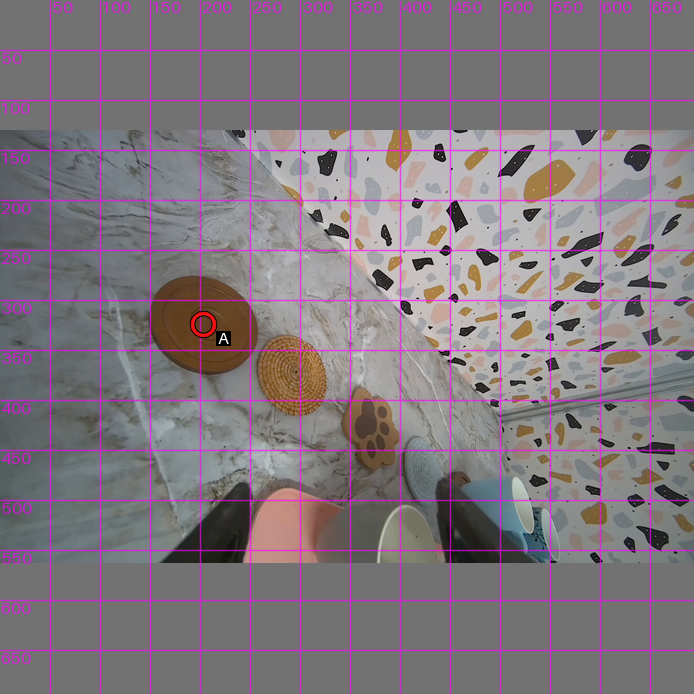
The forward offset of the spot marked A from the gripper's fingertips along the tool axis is 199 mm.
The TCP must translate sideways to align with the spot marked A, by 152 mm left.
